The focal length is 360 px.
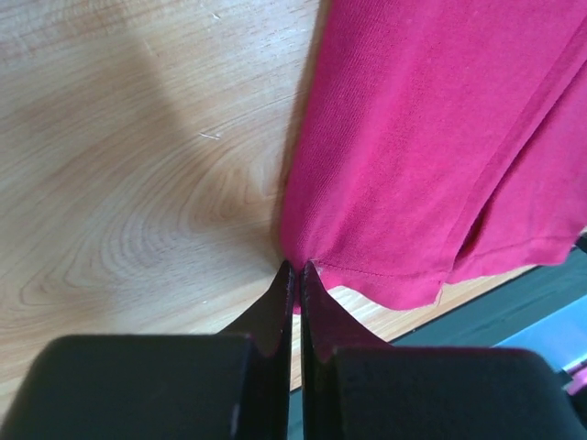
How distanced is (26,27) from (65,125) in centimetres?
2.1

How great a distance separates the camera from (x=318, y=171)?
117 millimetres

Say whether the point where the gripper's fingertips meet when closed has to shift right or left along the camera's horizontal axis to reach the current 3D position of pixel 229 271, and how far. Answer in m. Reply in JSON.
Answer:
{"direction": "left", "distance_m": 0.026}

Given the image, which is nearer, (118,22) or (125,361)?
(125,361)

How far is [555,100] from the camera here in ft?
0.475

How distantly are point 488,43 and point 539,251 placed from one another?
16.9 centimetres

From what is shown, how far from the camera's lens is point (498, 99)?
13.3 centimetres

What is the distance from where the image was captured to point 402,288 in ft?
0.587

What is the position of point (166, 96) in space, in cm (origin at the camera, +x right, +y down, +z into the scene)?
(-3.3, -3.1, 8.8)

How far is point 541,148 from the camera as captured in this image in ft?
0.533

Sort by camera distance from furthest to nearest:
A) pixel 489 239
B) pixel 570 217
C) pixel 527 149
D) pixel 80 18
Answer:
pixel 570 217 → pixel 489 239 → pixel 527 149 → pixel 80 18

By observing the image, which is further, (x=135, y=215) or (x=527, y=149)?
(x=527, y=149)

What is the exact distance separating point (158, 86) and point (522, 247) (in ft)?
0.717

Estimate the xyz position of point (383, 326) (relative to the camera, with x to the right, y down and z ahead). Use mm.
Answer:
(54, 67, 230)

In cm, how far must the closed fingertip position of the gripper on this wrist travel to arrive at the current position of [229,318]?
3.8

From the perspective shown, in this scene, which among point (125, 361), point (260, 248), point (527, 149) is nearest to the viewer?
point (125, 361)

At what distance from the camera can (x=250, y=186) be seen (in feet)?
0.379

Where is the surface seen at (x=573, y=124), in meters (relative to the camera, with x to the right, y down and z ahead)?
(0.125, -0.045, 0.161)

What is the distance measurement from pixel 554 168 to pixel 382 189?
4.13 inches

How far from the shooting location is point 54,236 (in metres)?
0.100

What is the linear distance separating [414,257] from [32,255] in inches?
5.82

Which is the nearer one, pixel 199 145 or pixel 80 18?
pixel 80 18

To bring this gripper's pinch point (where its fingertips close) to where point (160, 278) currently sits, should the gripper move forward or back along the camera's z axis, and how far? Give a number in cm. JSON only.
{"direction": "back", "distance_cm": 2.3}

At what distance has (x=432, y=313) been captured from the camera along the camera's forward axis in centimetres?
24.7

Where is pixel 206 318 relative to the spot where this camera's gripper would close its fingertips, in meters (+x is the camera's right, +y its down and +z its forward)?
(-0.038, 0.020, 0.002)

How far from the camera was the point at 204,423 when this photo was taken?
2.9 cm

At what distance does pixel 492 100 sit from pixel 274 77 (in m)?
0.087
